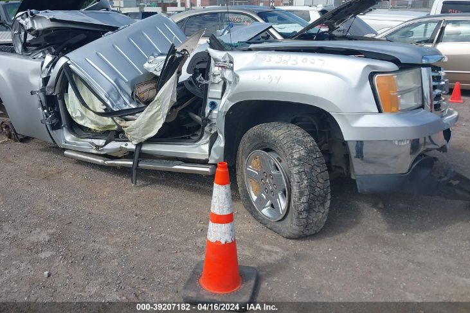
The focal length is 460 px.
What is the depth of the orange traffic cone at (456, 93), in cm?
846.1
